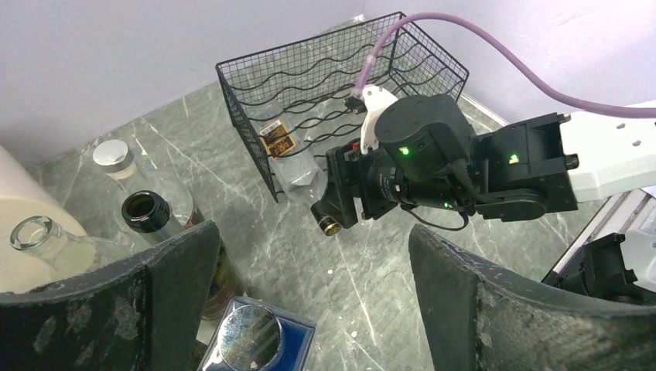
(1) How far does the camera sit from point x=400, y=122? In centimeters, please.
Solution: From the lens, point x=400, y=122 is about 28.6cm away.
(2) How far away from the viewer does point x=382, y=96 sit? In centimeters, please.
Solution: The distance from the camera to point x=382, y=96 is 38.0cm.
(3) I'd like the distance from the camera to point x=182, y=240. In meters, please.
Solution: From where the picture was taken, point x=182, y=240 is about 0.112m away.
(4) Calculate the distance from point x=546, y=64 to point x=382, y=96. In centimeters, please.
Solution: The distance separating point x=546, y=64 and point x=382, y=96 is roughly 44.2cm.
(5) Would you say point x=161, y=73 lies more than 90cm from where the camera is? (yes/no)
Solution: No.
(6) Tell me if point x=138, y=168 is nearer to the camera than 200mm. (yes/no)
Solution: No.
